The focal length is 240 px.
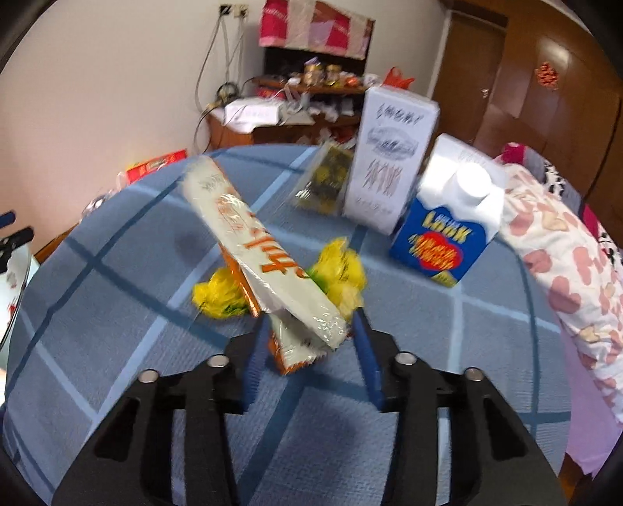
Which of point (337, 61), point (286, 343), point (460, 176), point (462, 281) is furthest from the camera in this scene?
point (337, 61)

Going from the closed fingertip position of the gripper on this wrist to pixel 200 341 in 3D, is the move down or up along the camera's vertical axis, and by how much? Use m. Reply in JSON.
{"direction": "down", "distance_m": 0.021}

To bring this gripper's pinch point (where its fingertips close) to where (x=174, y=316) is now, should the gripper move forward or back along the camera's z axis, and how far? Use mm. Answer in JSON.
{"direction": "forward", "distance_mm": 21}

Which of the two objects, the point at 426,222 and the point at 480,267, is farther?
the point at 480,267

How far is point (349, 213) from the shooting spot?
23.0cm

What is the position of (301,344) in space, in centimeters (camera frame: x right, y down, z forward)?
(-0.3, 4.3, 11.0)

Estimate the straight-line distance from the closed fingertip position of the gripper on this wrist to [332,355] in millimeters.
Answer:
36

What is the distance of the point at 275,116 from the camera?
2.914 ft

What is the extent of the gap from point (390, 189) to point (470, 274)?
0.390 ft

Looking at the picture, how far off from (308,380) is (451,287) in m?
0.149

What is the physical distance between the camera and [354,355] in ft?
0.482

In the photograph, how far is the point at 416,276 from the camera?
196 millimetres

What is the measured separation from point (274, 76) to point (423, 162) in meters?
1.394

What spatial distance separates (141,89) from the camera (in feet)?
2.517

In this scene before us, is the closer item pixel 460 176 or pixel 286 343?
pixel 286 343

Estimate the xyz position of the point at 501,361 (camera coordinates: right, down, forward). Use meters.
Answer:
(0.163, 0.089, 0.139)

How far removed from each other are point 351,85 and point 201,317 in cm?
151.1

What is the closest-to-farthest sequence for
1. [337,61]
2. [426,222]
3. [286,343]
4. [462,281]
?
1. [286,343]
2. [426,222]
3. [462,281]
4. [337,61]

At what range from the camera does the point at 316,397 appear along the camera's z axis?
5.00 inches

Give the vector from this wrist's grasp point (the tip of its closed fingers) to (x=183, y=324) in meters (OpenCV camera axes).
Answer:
(-0.089, 0.012, 0.018)

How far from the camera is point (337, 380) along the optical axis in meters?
0.135

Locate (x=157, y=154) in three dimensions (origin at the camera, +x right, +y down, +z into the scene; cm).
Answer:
(-85.8, -57.4, 107.9)

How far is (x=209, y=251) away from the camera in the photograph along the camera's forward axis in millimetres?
192

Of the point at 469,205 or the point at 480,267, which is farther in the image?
the point at 480,267

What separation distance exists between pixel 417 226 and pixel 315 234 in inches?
3.55

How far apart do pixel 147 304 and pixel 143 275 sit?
30mm

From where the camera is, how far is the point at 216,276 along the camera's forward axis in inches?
5.73
